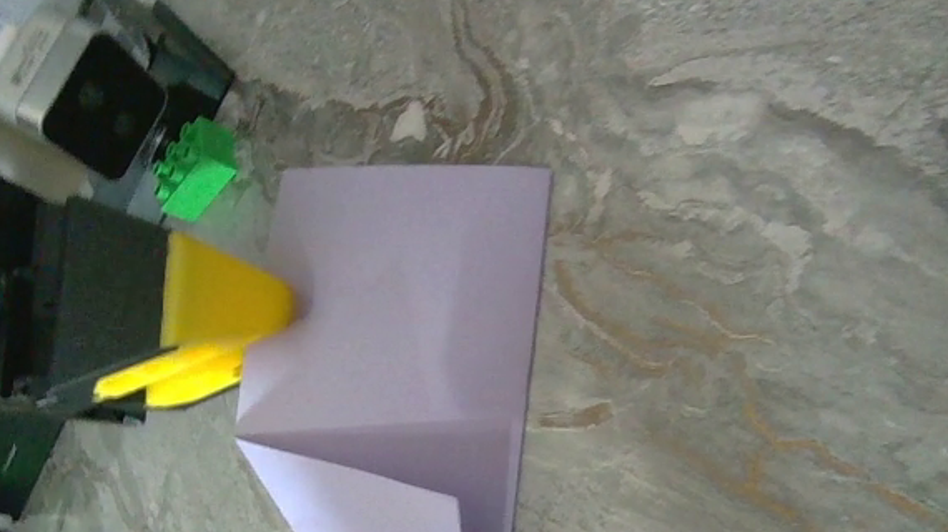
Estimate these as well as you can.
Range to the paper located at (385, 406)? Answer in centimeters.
Maybe 22.4 centimeters.
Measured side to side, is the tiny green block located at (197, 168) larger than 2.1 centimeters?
yes
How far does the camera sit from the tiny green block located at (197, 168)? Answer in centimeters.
The camera is 34.4 centimeters from the tiny green block located at (197, 168).
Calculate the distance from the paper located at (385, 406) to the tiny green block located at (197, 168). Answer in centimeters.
About 21.0 centimeters, straight-line.
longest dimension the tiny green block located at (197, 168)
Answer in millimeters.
Around 56 millimeters long.
